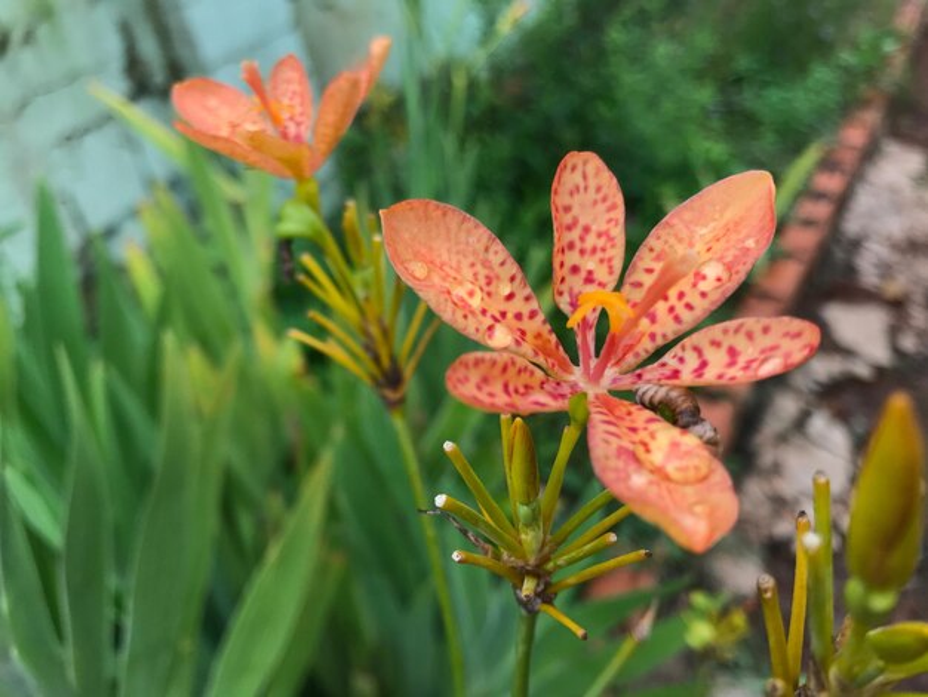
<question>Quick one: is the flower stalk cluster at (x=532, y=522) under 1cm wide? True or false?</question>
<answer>False</answer>
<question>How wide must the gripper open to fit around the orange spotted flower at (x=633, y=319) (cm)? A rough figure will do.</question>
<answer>About 5cm</answer>
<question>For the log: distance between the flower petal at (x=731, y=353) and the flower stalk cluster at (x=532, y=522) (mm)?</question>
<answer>About 33mm</answer>
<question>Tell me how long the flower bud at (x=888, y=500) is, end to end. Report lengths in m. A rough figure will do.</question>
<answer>About 0.02m</answer>
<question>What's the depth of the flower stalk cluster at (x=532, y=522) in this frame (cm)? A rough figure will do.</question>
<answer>About 17cm</answer>
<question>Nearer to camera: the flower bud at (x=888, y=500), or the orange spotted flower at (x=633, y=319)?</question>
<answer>The flower bud</answer>
